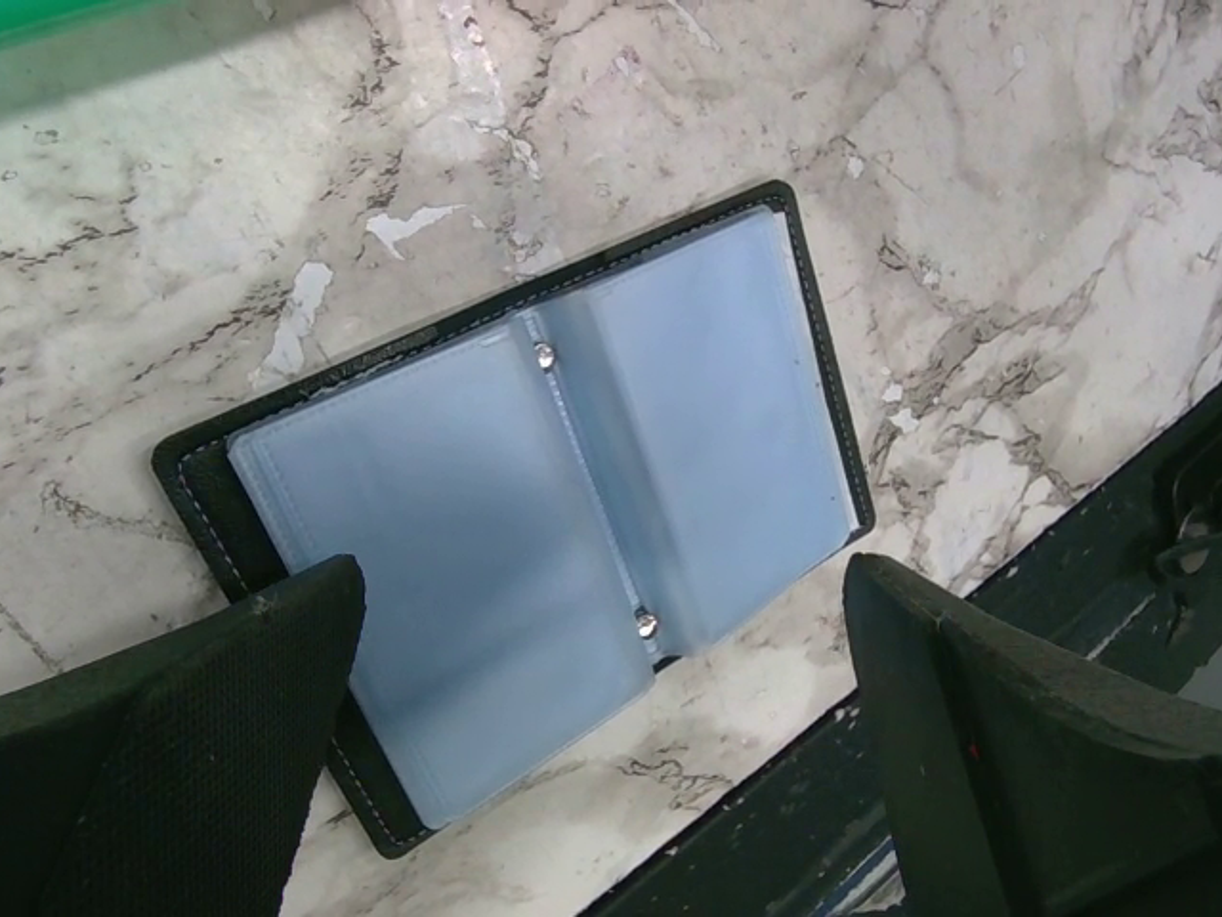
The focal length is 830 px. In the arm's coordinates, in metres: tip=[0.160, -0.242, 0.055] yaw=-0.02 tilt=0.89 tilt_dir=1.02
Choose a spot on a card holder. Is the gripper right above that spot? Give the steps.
Card holder: at (571, 463)
Where the gripper would land: (518, 534)
Gap right in the image ≈ 0.014 m
Gap up in the image ≈ 0.014 m
Image right, in the arm's axes = (cos(yaw), sin(yaw)) = (cos(-0.02), sin(-0.02)) = (1.000, -0.020)
Image up, in the arm's axes = (-sin(yaw), cos(yaw)) = (0.020, 1.000)
Move = gap right × image right + gap up × image up = 0.014 × (1.000, -0.020) + 0.014 × (0.020, 1.000) = (0.014, 0.014) m
Target = tip + move = (0.160, -0.242) + (0.014, 0.014) = (0.174, -0.228) m
Length of the move = √(0.014² + 0.014²) = 0.01980 m
Lined up (within 0.02 m)? 0.01980 < 0.02, so yes
